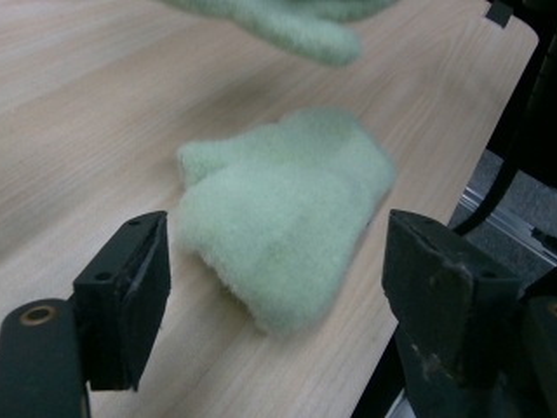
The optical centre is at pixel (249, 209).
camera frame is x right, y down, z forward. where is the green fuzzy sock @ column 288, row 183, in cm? (1.6, -1.0, 15.4)
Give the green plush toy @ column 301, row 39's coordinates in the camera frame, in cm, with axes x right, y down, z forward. (2.1, -6.8, 15.0)
